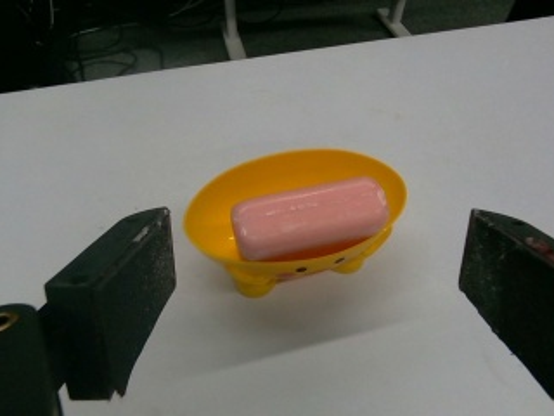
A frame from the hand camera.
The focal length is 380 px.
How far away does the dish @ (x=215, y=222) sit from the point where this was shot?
Somewhere near 22.6 centimetres.

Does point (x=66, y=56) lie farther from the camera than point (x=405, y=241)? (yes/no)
yes

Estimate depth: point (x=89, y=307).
Roughly 6.4 centimetres.

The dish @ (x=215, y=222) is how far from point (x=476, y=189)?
I get 20.4 centimetres.

